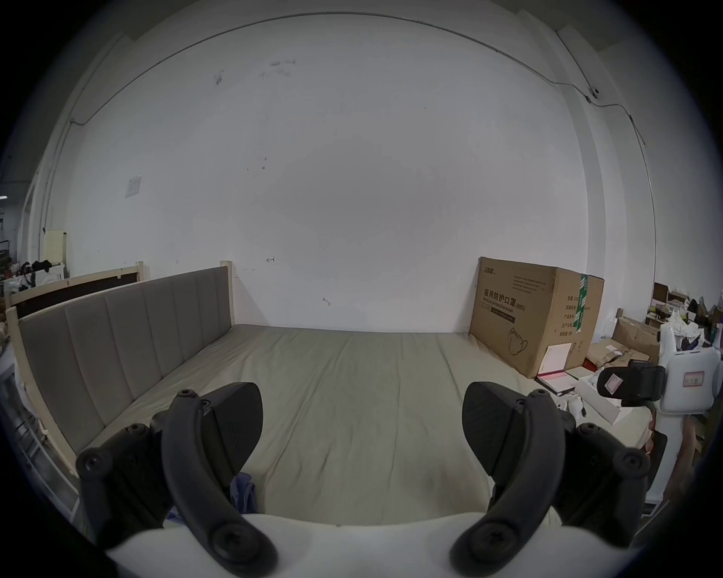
(1) Taking depth into account, what's the distance between point x=491, y=172 and point x=356, y=303, in cm?
Solution: 123.1
(2) Checking: how far is point x=356, y=303 from my camera right now, in cm?
Solution: 122.3
(3) Compare the depth of point x=491, y=172 and point x=209, y=320. Which is farther?
Solution: point x=491, y=172
(4) Point x=295, y=384 and point x=421, y=181: which one is nearer to the camera?
Solution: point x=295, y=384
(5) What is the true 3D distance from point x=421, y=181 to point x=498, y=234, in cm?
Solution: 61.8
(6) Give me the depth of point x=376, y=155. (Unit: cm)
Solution: 106.7
(7) How far does the camera sit from point x=498, y=234, in cm?
Solution: 119.5
